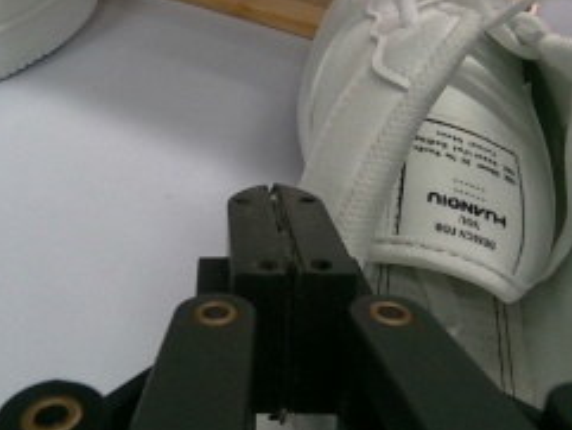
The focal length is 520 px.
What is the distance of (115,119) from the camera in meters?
0.255

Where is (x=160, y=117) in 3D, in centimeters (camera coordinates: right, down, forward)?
(-6.5, -5.0, 25.8)

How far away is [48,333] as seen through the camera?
0.184 meters

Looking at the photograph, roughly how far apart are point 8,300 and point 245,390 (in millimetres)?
168

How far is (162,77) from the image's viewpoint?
0.278 metres

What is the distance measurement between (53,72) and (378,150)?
0.233 meters

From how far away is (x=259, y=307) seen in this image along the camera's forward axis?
8.0 cm

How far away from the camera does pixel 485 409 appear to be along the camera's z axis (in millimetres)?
57

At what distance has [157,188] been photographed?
0.230m

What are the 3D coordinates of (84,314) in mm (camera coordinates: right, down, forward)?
(-77, 38, 190)

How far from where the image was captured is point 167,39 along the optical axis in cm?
30.0

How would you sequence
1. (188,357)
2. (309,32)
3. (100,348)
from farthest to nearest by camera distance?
(309,32) → (100,348) → (188,357)

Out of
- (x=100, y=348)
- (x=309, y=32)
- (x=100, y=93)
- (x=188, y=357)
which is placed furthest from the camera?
(x=309, y=32)

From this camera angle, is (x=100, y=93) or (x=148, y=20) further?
(x=148, y=20)

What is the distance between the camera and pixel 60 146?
24.1 cm

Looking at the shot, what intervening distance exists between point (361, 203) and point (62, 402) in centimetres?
6.9

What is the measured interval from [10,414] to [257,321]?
1.29 inches

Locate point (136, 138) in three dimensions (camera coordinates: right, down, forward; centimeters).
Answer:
(-7.4, -3.8, 24.8)

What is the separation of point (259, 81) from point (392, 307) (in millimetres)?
224

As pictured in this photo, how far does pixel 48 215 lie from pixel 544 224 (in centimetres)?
18.6

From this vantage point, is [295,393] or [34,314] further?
[34,314]

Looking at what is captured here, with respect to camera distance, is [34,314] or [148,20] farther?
[148,20]

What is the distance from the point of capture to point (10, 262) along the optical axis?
20.0 cm
